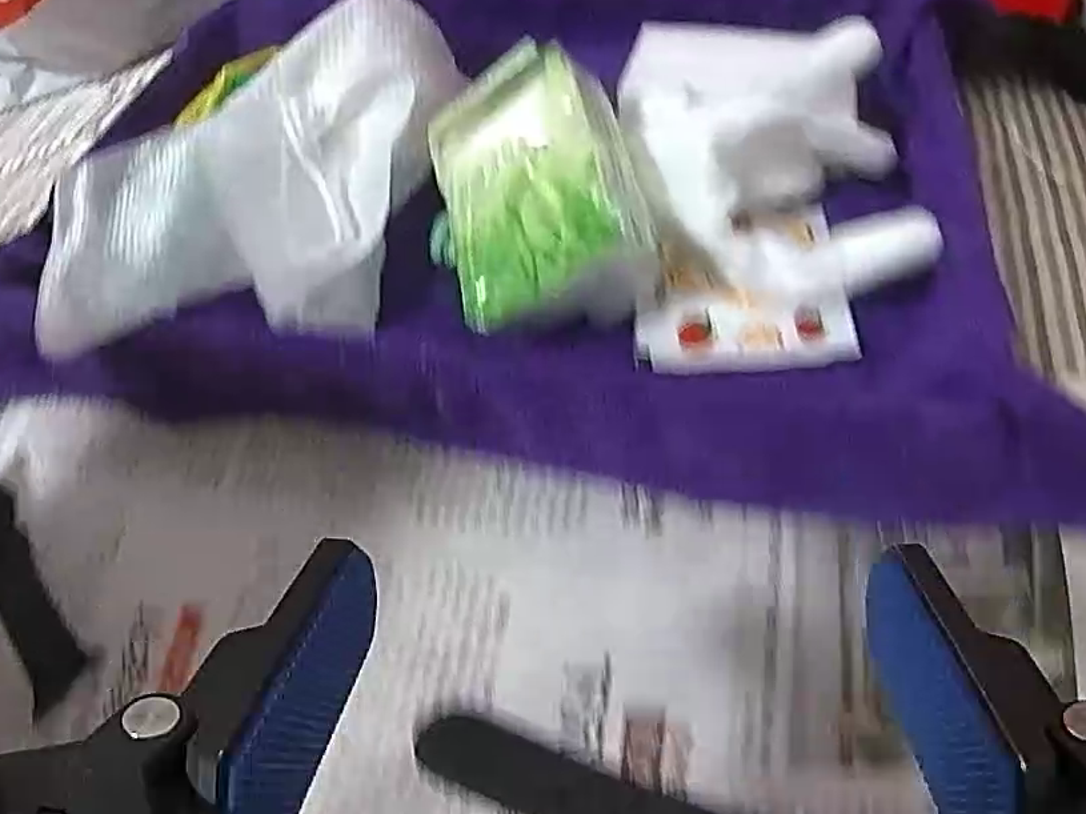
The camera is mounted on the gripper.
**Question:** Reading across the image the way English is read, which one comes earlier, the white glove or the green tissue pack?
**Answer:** the green tissue pack

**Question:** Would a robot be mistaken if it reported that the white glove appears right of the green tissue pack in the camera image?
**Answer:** no

